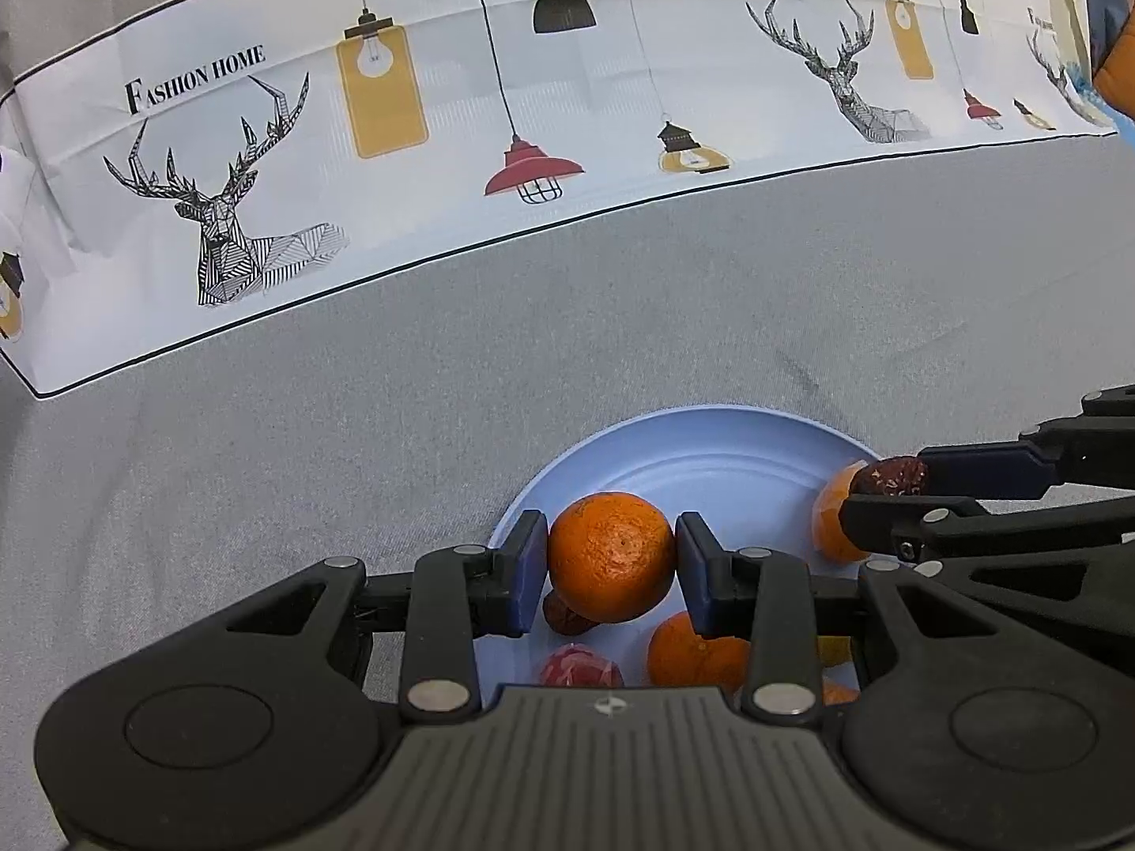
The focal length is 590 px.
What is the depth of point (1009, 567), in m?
0.091
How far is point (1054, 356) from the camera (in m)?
0.327
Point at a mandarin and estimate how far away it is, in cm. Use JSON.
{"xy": [610, 557], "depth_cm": 14.1}
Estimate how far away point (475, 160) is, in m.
0.438
